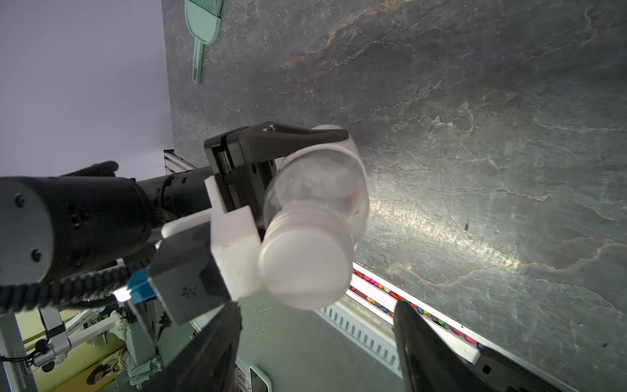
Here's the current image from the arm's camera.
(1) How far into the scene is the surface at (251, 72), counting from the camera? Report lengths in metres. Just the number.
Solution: 0.376
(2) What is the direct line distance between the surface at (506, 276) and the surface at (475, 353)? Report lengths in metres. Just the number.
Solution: 0.100
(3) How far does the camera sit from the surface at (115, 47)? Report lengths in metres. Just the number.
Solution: 0.495
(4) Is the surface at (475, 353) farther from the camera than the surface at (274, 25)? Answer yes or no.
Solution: no
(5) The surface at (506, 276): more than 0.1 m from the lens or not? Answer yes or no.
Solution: yes
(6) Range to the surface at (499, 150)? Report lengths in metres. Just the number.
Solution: 0.203
